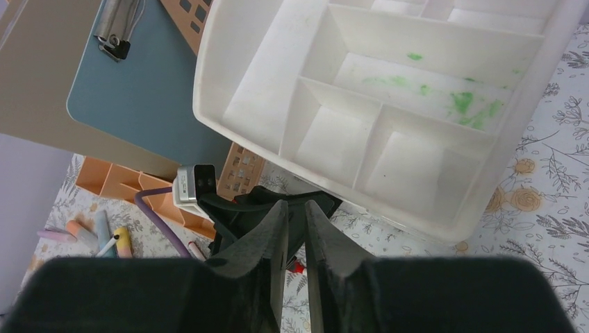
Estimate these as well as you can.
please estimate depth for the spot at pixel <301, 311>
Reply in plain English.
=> In this image, the depth of the spot at pixel <301, 311> is roughly 41.4 centimetres.
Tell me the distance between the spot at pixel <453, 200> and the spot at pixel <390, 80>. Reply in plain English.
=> The segment joining the spot at pixel <453, 200> and the spot at pixel <390, 80> has a length of 9.7 centimetres.
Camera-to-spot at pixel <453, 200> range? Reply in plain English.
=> The scene depth at the spot at pixel <453, 200> is 18.8 centimetres.
